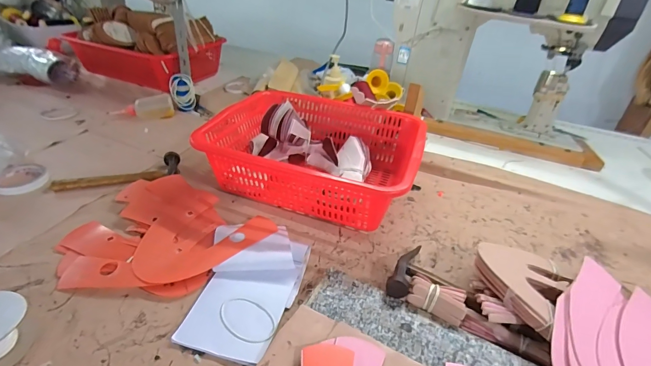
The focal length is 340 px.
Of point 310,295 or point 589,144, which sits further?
point 589,144

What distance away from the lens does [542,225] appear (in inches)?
27.98

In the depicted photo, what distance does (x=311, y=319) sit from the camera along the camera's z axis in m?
0.48

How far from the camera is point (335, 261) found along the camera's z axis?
595 mm

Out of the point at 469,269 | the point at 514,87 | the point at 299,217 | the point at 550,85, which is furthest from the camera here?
the point at 514,87

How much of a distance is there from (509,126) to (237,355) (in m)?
0.93

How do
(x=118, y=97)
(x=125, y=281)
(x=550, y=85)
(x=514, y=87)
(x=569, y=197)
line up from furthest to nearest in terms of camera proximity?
(x=514, y=87)
(x=118, y=97)
(x=550, y=85)
(x=569, y=197)
(x=125, y=281)

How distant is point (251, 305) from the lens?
50.2 centimetres

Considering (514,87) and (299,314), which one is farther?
(514,87)

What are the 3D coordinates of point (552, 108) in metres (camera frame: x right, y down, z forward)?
(0.617, -0.203, 0.935)

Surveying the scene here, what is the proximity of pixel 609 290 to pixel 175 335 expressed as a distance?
63.7 centimetres

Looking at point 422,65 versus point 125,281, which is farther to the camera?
point 422,65

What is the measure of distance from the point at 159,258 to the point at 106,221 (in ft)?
0.49

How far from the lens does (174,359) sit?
439 mm

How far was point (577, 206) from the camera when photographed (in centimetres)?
75.5

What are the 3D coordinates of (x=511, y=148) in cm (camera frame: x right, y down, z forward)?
(50.1, -9.2, 93.0)

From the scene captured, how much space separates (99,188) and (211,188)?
0.21m

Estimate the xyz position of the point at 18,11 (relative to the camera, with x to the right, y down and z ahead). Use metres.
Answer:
(-0.997, -0.558, 1.120)

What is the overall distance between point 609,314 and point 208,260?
0.59m

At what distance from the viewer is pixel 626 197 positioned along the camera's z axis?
2.579 ft

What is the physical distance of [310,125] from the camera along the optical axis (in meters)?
0.86

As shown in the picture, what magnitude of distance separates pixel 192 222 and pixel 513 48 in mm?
1875

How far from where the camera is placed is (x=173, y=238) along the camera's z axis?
581mm
